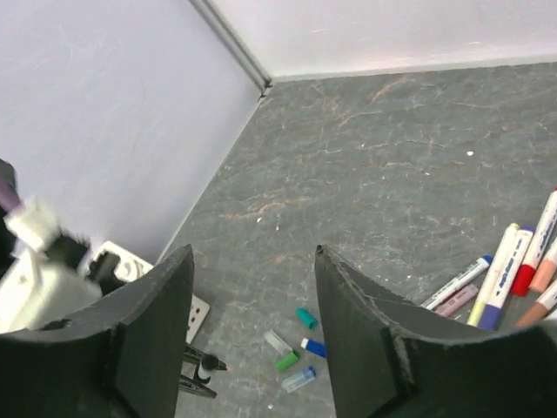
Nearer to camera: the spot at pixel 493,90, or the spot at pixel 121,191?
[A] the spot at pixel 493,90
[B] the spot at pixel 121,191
[A]
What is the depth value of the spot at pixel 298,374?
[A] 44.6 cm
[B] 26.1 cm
[A]
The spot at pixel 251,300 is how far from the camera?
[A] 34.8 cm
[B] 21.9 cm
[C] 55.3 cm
[C]
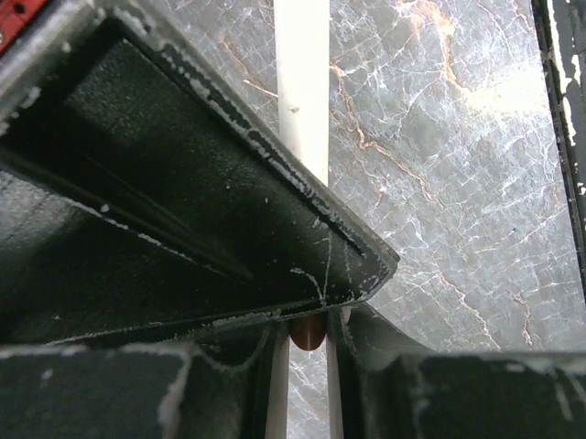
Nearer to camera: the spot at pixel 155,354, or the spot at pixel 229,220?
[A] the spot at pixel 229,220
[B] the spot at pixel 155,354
[B]
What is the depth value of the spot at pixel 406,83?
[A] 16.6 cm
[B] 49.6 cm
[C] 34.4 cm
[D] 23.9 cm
[D]
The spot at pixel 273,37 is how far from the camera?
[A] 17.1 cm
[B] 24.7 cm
[B]
